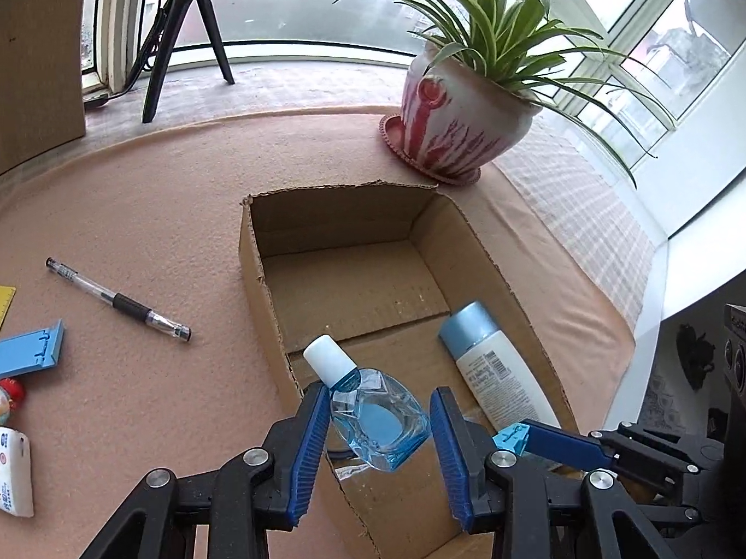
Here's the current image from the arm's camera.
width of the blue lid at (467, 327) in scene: 3 cm.
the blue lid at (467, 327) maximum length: 4 cm.
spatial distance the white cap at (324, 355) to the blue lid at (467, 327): 15 cm.
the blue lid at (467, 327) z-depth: 24 cm.
